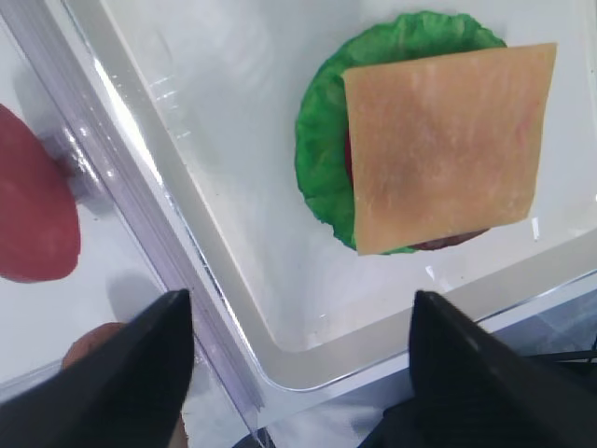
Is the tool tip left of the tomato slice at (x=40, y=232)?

no

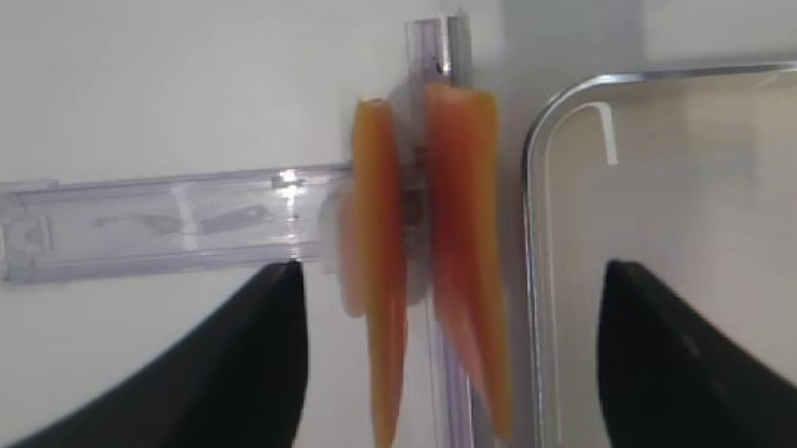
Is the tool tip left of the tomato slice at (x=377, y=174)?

no

